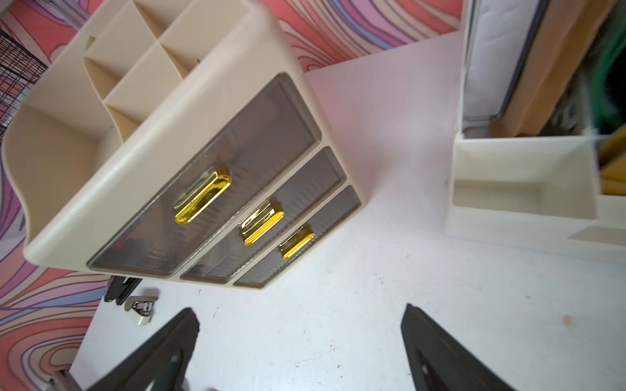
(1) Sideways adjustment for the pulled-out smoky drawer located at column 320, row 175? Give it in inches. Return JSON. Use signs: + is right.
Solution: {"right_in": 0.6}
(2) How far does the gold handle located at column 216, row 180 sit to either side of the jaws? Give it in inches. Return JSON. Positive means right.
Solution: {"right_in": -2.6}
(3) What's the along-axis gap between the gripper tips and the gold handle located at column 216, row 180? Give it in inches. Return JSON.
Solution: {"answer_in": 3.5}
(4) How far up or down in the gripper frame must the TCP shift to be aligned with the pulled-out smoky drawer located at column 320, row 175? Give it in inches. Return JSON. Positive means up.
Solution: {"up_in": 0.2}
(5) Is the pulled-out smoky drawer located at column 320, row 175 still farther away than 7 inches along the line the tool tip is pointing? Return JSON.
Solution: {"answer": false}
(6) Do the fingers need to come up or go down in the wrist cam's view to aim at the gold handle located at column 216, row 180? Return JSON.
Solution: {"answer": "up"}
